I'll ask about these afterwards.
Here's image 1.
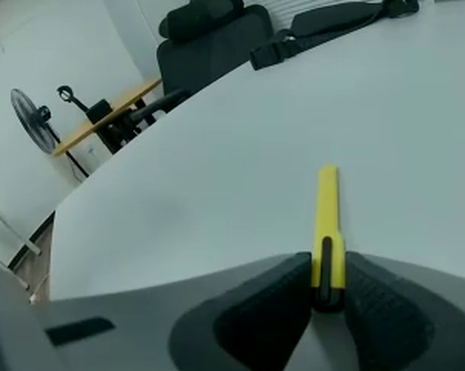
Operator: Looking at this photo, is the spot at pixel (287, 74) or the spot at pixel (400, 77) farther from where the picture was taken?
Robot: spot at pixel (287, 74)
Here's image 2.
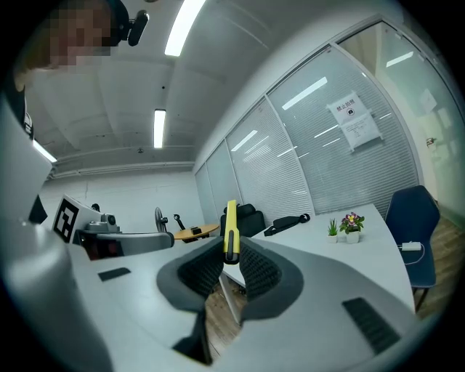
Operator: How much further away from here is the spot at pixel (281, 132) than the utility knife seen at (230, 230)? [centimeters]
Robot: 104.7
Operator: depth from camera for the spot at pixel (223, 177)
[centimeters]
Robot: 226.1
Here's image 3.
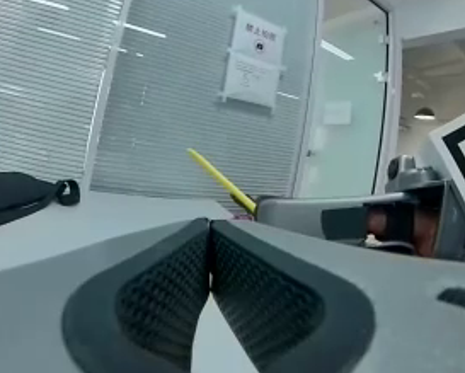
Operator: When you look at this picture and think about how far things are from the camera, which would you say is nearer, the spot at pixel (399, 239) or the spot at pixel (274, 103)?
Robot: spot at pixel (399, 239)
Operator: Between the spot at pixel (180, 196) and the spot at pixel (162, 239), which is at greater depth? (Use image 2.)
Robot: spot at pixel (180, 196)
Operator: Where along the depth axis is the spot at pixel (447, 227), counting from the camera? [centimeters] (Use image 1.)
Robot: 8.3
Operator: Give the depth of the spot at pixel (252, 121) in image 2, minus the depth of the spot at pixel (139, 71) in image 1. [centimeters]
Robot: -141.2
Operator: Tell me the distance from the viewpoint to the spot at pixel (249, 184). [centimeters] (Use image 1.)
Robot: 20.5
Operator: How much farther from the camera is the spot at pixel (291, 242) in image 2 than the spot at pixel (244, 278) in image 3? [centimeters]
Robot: 52.4
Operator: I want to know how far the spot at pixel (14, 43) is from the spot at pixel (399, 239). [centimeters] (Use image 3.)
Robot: 116.9
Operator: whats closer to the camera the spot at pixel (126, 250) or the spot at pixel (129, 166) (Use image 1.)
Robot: spot at pixel (126, 250)
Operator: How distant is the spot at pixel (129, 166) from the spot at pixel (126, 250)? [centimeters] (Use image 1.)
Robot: 20.6
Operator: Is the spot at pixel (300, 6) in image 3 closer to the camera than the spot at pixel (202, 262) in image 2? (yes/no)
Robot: no
